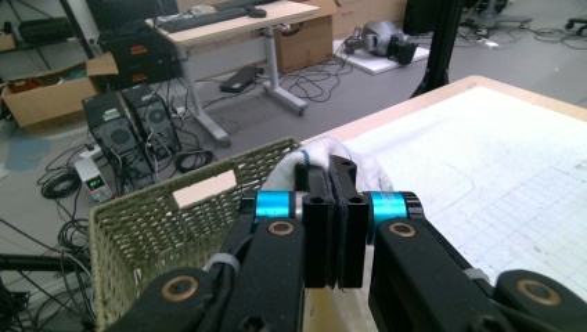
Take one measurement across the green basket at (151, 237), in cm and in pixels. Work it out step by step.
True size ≈ 26.6 cm
Edge pixels: (93, 272), (295, 142)
Size in the image = √((295 − 93)² + (272 − 142)²) = 240 px
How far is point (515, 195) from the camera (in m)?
0.459
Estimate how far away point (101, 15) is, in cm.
227.3
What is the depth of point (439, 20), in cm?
142.1
